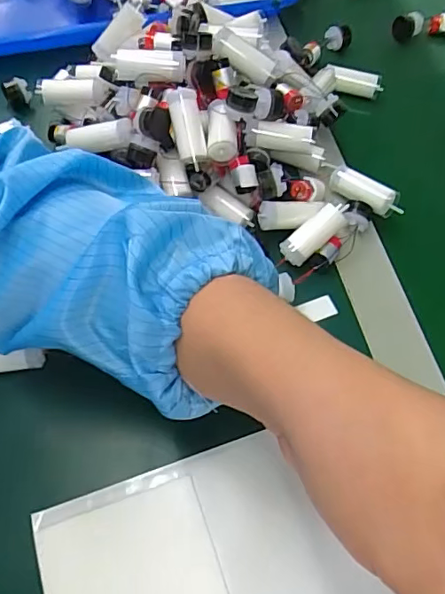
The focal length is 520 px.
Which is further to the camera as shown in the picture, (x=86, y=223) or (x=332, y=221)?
(x=332, y=221)

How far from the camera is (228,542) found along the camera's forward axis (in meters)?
0.295

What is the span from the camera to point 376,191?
38.6 centimetres

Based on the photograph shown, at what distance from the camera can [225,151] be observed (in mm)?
356

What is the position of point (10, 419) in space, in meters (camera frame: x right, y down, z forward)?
(-0.128, 0.074, 0.323)

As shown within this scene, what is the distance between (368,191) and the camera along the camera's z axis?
389 millimetres

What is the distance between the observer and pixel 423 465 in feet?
0.561

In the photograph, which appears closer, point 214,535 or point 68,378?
point 214,535

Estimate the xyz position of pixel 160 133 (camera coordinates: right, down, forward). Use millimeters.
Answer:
(-44, -118, 372)

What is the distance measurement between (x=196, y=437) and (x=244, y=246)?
0.439ft

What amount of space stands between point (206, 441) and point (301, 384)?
0.487ft

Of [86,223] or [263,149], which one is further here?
[263,149]

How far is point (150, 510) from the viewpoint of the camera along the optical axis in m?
0.300

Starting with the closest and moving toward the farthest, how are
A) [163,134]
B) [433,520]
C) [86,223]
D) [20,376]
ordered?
1. [433,520]
2. [86,223]
3. [20,376]
4. [163,134]

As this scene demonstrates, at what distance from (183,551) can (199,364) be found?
13.1cm

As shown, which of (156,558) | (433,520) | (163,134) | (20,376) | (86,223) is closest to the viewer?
(433,520)

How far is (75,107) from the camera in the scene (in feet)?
1.364

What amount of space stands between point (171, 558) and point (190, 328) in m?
0.149

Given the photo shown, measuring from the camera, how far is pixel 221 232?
23.3 centimetres

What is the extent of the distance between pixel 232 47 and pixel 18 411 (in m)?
0.290

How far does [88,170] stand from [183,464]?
0.177 m

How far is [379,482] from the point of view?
0.172 meters

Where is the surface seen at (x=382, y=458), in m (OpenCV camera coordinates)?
(0.052, 0.053, 0.173)
